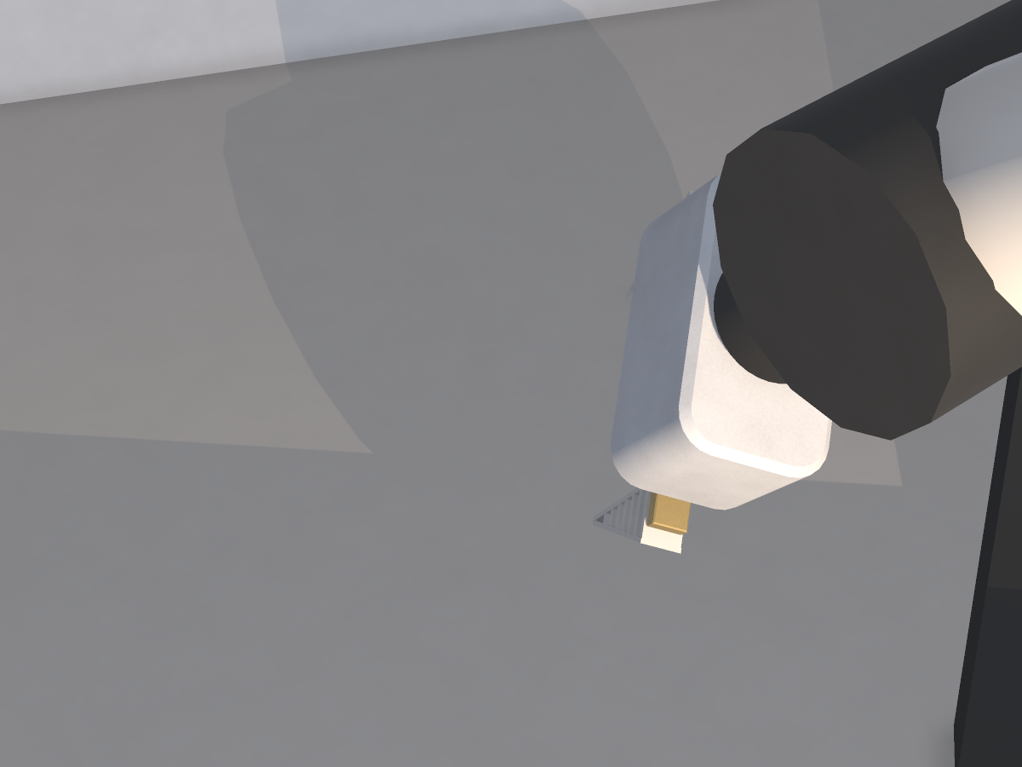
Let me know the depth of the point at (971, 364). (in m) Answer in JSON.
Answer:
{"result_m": 0.65}
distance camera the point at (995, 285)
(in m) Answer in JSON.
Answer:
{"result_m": 0.64}
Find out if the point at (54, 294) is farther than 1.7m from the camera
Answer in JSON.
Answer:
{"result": true}
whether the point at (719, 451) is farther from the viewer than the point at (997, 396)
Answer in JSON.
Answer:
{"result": false}
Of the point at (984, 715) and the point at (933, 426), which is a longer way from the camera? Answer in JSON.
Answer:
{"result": "point at (933, 426)"}
